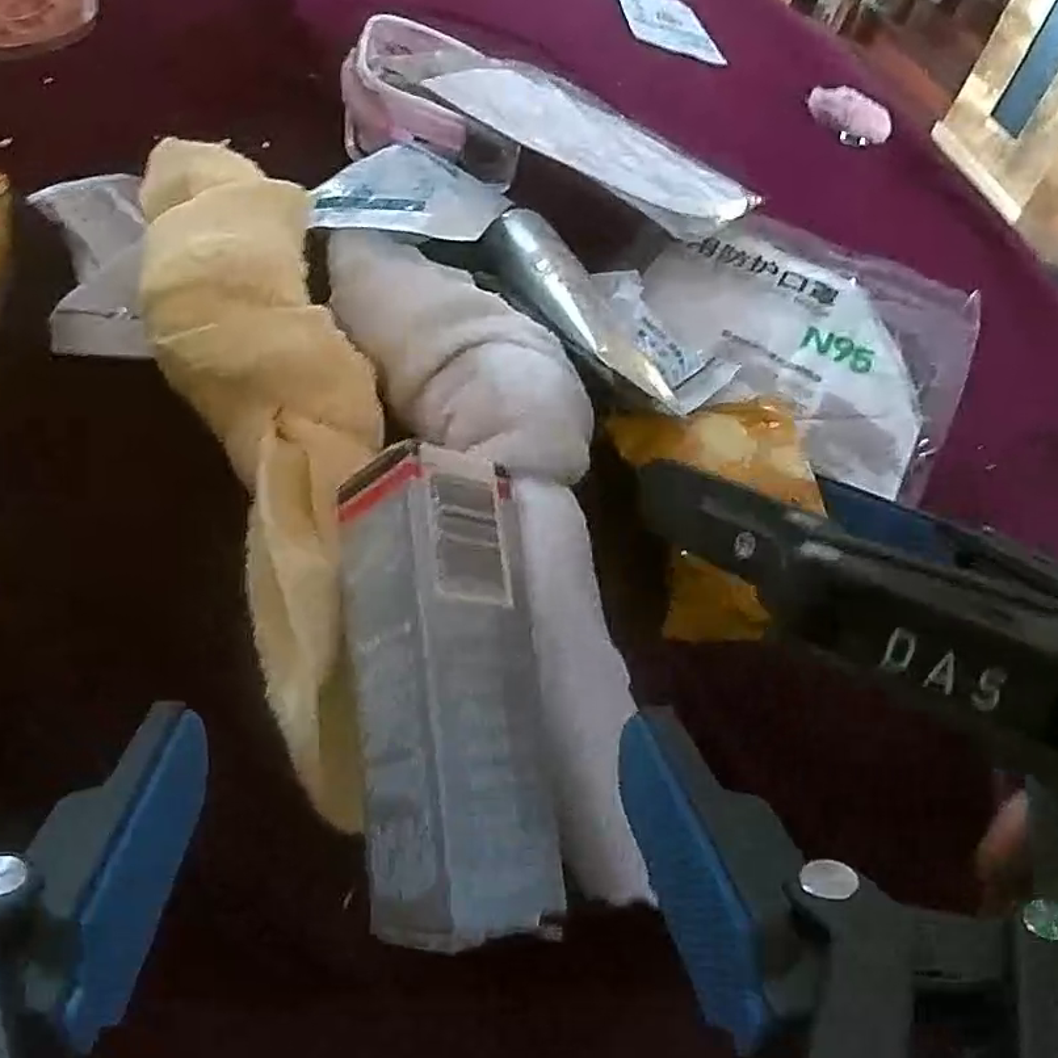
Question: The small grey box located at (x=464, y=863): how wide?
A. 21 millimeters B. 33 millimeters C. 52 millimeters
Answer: B. 33 millimeters

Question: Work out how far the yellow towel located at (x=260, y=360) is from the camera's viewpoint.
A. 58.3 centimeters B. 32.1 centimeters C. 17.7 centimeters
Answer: C. 17.7 centimeters

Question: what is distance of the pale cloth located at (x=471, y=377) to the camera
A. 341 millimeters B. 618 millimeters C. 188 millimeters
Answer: C. 188 millimeters

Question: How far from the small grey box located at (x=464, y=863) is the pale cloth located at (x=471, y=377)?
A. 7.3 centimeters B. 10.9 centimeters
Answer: B. 10.9 centimeters

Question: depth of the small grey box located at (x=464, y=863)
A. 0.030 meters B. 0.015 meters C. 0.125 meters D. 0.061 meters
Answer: C. 0.125 meters

